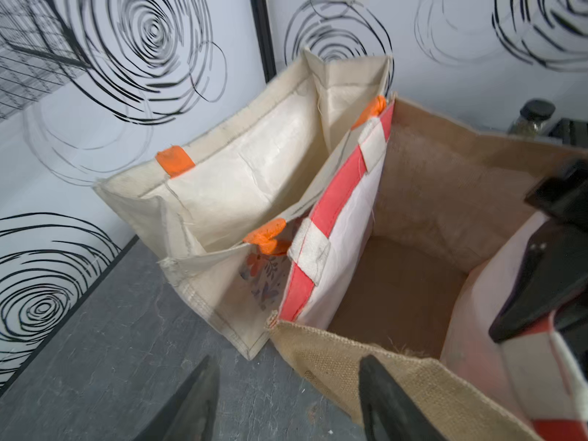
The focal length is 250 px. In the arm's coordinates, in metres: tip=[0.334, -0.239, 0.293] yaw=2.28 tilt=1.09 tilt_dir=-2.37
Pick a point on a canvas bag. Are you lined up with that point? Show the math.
Canvas bag: pixel (252, 173)
Where the gripper would land if lowered straight down: (317, 396)
Offset right in the image ≈ -0.071 m
Offset up in the image ≈ 0.247 m
Image right, in the arm's axes = (cos(yaw), sin(yaw)) = (cos(2.28), sin(2.28)) = (-0.651, 0.759)
Image up, in the arm's axes = (-sin(yaw), cos(yaw)) = (-0.759, -0.651)
Move = offset right × image right + offset up × image up = -0.071 × (-0.651, 0.759) + 0.247 × (-0.759, -0.651) = (-0.141, -0.215) m
Goal = tip + move = (0.334, -0.239) + (-0.141, -0.215) = (0.193, -0.454) m
Length of the move = √((-0.141)² + (-0.215)²) = 0.257 m
Lined up (within 0.02 m)? 0.257 ≥ 0.02, so no
